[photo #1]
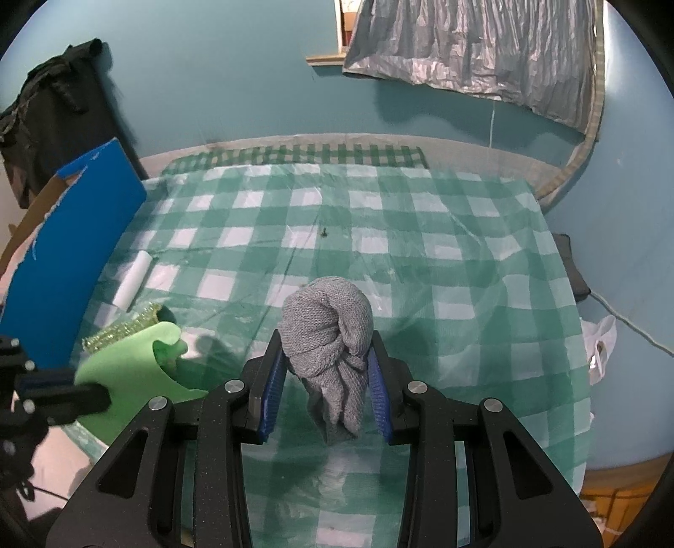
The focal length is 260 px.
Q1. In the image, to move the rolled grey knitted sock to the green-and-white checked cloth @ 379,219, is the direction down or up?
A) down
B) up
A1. B

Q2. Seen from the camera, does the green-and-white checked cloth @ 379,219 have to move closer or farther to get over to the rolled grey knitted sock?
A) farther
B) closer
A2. B

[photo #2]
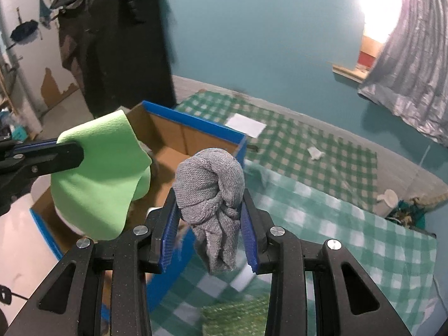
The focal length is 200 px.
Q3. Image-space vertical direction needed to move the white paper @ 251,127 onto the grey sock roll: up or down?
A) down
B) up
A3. A

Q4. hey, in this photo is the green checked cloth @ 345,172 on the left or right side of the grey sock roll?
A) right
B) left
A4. A

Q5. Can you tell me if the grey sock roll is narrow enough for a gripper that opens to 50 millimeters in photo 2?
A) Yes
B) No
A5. A

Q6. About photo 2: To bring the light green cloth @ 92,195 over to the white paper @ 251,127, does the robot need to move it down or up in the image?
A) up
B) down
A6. A

